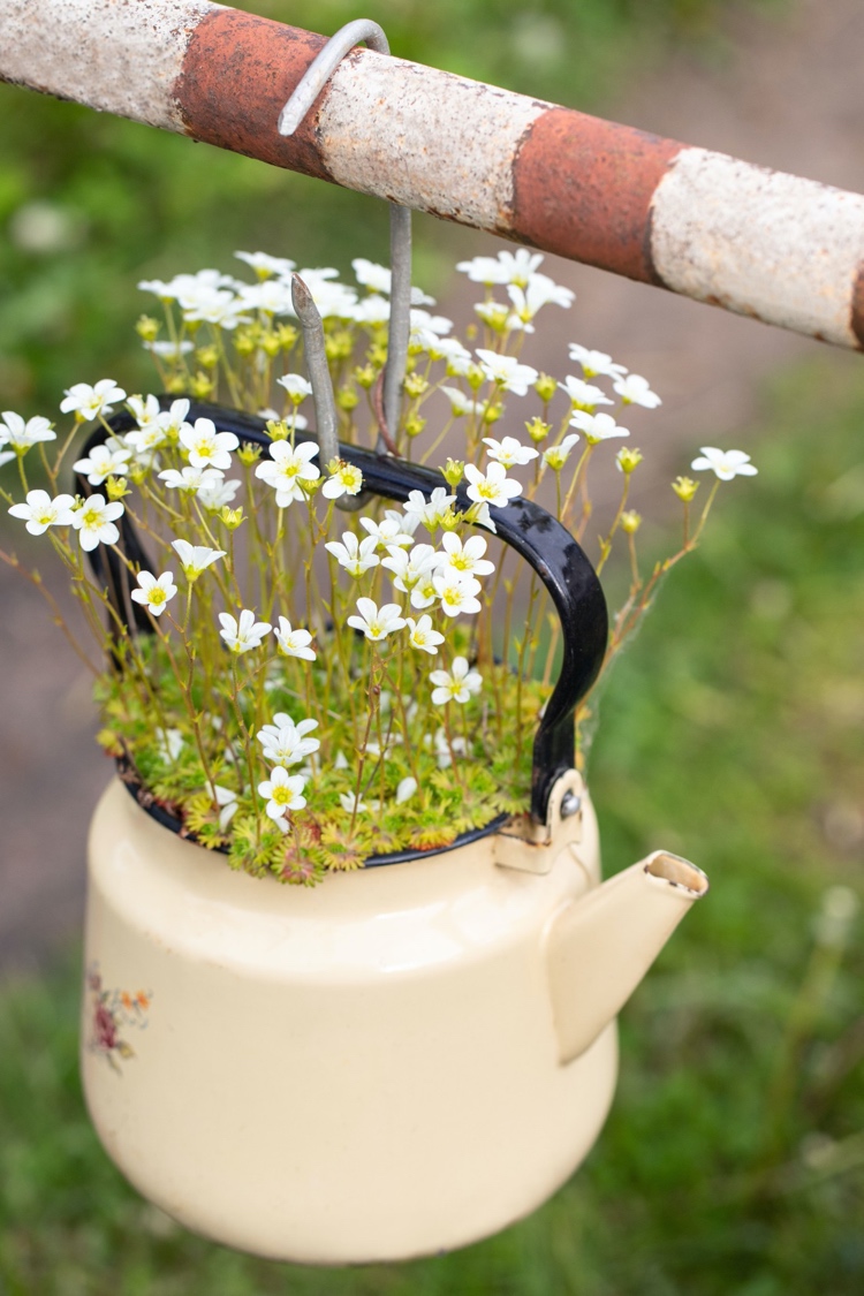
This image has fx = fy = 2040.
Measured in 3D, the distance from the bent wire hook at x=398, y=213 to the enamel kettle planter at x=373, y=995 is 267 mm.
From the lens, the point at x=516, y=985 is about 733 mm away.
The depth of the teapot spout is 732 mm.
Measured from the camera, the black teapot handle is 668 mm away.
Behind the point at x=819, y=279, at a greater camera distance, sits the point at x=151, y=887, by 174 mm.
